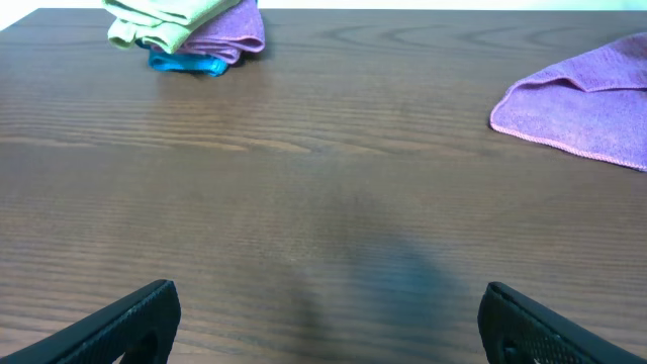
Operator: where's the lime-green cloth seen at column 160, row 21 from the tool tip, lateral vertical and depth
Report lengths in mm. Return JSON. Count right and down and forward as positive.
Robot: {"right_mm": -172, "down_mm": -74, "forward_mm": 304}
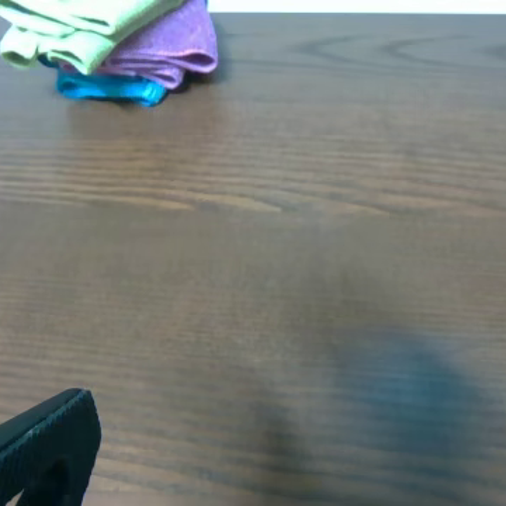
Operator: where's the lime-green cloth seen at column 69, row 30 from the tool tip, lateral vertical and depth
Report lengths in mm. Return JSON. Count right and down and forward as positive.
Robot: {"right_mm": -174, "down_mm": -74, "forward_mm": 304}
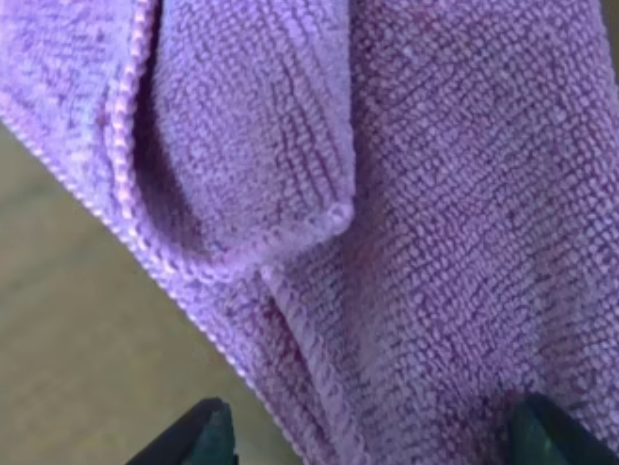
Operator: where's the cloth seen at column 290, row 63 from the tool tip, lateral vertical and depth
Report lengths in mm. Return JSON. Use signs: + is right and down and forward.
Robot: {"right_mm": -11, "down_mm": -54, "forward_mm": 20}
